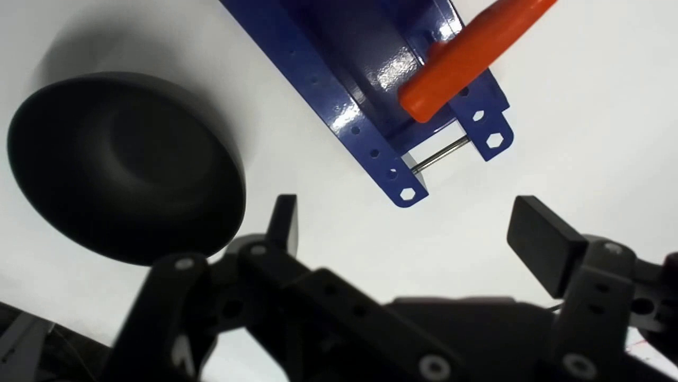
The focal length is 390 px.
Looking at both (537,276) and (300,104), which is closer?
(537,276)

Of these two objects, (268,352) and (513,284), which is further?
(513,284)

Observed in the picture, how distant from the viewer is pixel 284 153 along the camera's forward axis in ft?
1.32

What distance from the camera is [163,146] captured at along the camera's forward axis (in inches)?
15.55

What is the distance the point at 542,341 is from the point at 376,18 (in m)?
0.29

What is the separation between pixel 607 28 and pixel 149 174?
0.46 meters

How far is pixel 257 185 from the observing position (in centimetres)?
42.3

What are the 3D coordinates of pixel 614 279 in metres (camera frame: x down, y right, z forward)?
(0.021, 0.066, 0.094)

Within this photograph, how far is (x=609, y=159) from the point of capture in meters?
0.40

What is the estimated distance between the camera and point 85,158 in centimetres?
38.2

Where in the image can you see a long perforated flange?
(326,96)

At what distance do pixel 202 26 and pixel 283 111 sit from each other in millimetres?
102

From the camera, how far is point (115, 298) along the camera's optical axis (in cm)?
50.3

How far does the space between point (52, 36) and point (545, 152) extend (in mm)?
485

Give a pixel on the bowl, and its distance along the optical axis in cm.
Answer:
(127,169), 40.5 cm

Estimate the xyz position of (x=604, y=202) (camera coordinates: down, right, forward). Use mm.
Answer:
(11, 288, 426)

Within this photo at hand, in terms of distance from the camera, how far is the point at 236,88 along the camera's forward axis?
1.221 feet

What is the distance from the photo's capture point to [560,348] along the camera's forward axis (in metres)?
0.07
